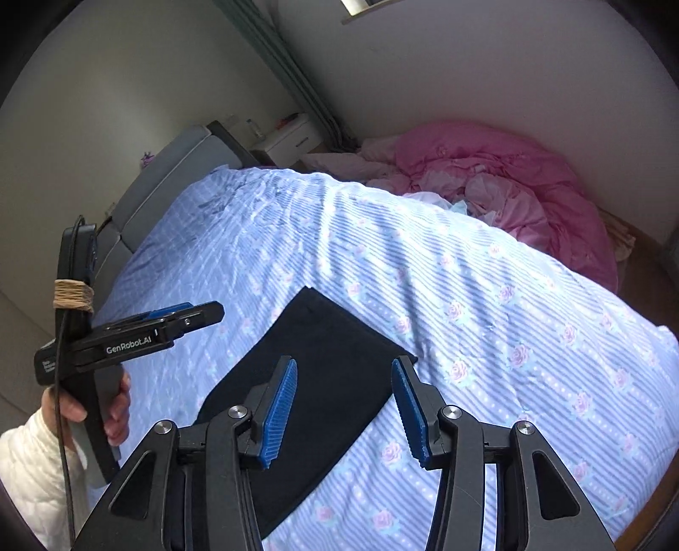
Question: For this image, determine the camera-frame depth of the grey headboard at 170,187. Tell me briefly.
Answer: About 47.5 in.

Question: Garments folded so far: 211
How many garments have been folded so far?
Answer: 211 garments have been folded so far.

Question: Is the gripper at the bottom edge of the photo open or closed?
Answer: The gripper is open.

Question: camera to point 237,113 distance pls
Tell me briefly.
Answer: About 56.5 in from the camera.

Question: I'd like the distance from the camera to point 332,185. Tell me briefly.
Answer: Estimated at 21.4 in.

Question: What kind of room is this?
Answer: A bedroom

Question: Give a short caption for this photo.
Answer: Folding black fabric with handheld grippers

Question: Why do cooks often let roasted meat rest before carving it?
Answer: Resting helps the meat keep more of its juices when it is cut.

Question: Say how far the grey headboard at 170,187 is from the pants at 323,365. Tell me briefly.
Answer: About 60.1 in, straight-line.

